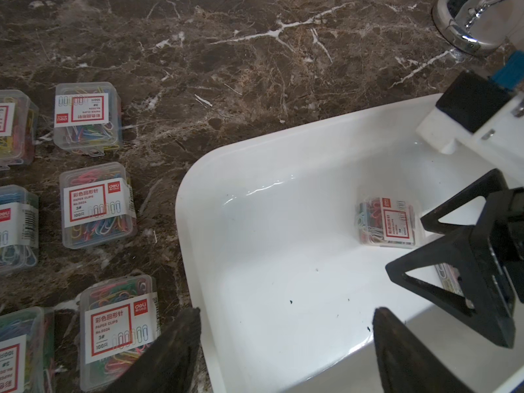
Prompt: By how much should the gripper move forward to bring its tips level with the label at pixel (x=122, y=326) in centimetres?
Response: 5.1 cm.

Prompt: By how much should the gripper move forward to bring its tips level with the large shallow white plastic tray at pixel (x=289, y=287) in centimetres?
Response: 10.1 cm.

Prompt: The label at pixel (x=122, y=326): how far above or below the gripper axis, as the wrist camera sees it in centimetres?
Response: Down by 7.9 cm.

